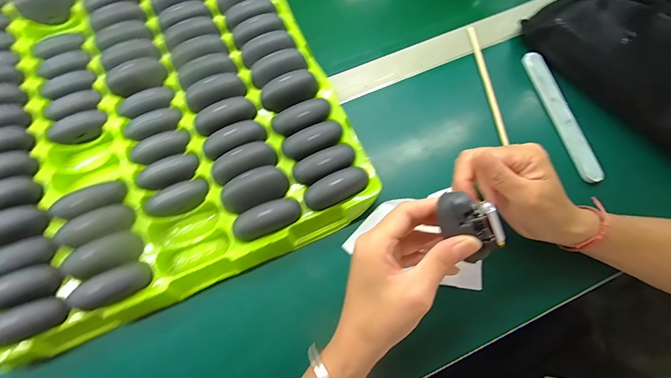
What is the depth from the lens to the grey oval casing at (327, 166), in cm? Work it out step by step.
Opposite edges: (294, 178), (353, 149)
Real size across the line of sight ~ 6.6 cm
Apparent size = sqrt((353 - 294)**2 + (178 - 149)**2) = 66 px
Focal length ~ 330 px
Distance from the camera = focal length * real size / apparent size = 330 * 6.6 / 66 = 33.0 cm
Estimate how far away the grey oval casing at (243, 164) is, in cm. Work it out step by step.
Opposite edges: (212, 174), (273, 150)
Real size across the line of sight ~ 6.7 cm
Apparent size = sqrt((273 - 212)**2 + (174 - 150)**2) = 66 px
Distance from the camera = focal length * real size / apparent size = 330 * 6.7 / 66 = 33.5 cm
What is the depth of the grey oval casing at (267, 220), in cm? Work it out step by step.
Opposite edges: (233, 231), (300, 205)
Real size across the line of sight ~ 6.9 cm
Apparent size = sqrt((300 - 233)**2 + (231 - 205)**2) = 72 px
Distance from the camera = focal length * real size / apparent size = 330 * 6.9 / 72 = 31.6 cm
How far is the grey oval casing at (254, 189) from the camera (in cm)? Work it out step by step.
Opposite edges: (222, 201), (285, 176)
Real size across the line of sight ~ 6.9 cm
Apparent size = sqrt((285 - 222)**2 + (201 - 176)**2) = 68 px
Distance from the camera = focal length * real size / apparent size = 330 * 6.9 / 68 = 33.5 cm
